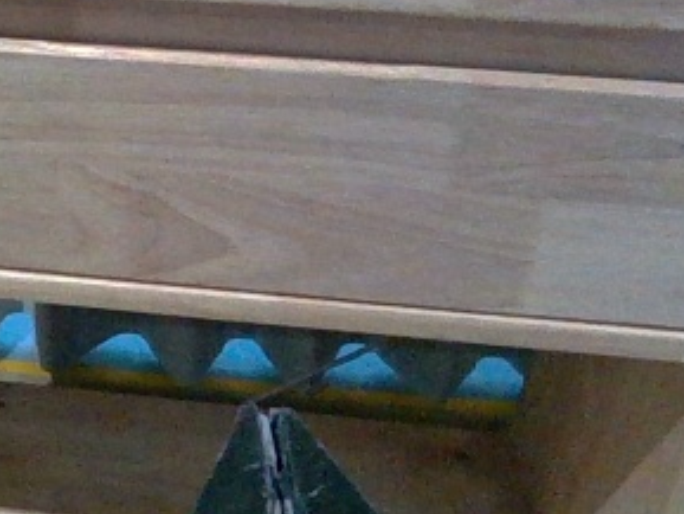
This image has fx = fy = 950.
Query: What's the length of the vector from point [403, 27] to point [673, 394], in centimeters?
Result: 29.7
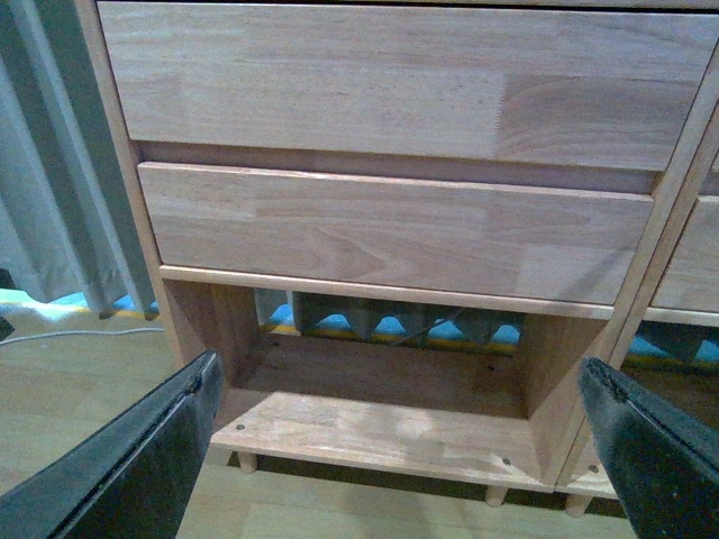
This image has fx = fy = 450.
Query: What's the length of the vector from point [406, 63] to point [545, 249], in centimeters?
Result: 23.7
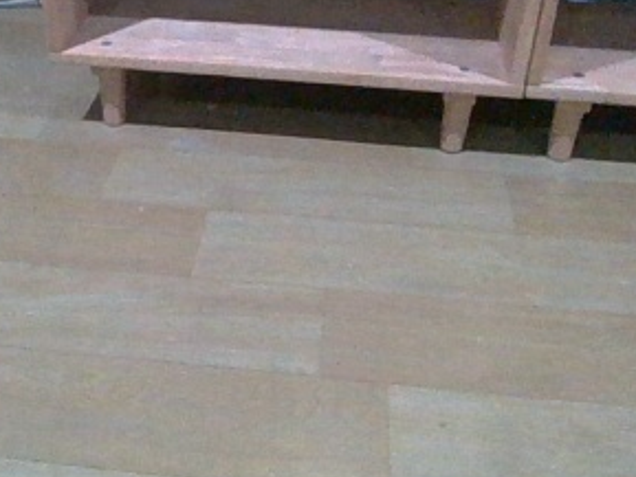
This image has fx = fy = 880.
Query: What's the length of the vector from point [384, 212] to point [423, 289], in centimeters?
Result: 13.9
